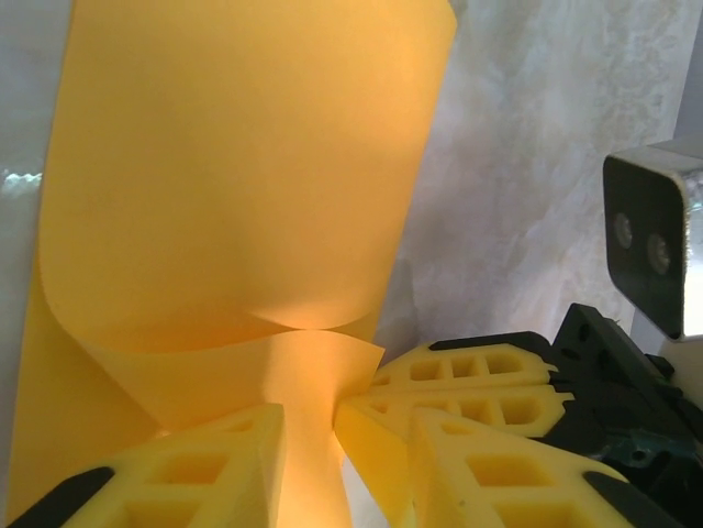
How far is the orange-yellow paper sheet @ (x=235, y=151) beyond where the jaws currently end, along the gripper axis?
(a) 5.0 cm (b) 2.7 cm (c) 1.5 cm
b

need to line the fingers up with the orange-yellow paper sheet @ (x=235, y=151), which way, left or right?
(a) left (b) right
a

